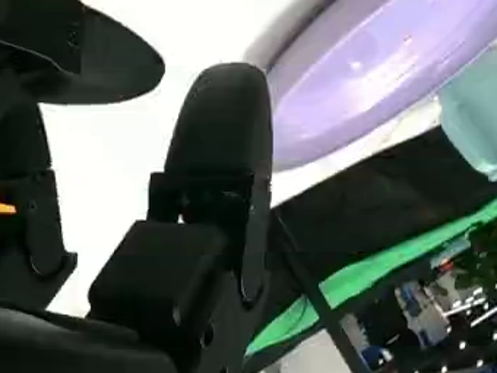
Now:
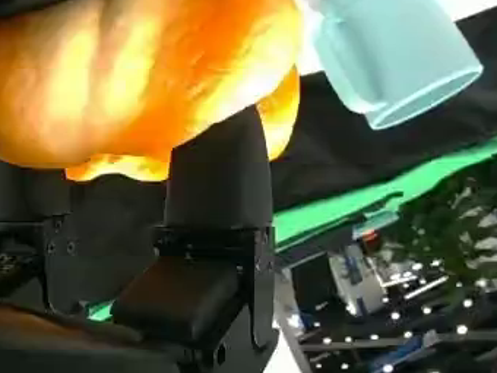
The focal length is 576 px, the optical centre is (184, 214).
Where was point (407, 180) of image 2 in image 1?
[486, 211]
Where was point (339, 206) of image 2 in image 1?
[427, 242]
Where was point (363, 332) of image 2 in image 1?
[431, 365]
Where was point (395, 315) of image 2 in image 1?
[462, 344]
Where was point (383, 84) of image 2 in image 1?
out of view
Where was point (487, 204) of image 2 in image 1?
out of view
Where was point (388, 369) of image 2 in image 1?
out of view
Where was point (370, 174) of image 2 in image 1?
[455, 210]
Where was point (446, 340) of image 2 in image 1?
out of view
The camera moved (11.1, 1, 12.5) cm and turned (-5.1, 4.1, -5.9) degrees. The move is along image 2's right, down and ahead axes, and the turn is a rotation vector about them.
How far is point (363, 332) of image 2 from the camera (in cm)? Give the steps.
In image 1: (431, 365)
Lens distortion: small
Without the rotation = (431, 365) rotated by (5.1, -4.1, 5.9) degrees = (366, 329)
Parallax in x = 366 - 363 = 3 px, too small to triangulate
Depth by eye: about 555.3 cm
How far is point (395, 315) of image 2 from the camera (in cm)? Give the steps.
In image 1: (462, 344)
Lens distortion: small
Without the rotation = (462, 344) rotated by (5.1, -4.1, 5.9) degrees = (397, 312)
Parallax in y = 312 - 315 = -3 px, too small to triangulate
Depth by eye: about 538.0 cm
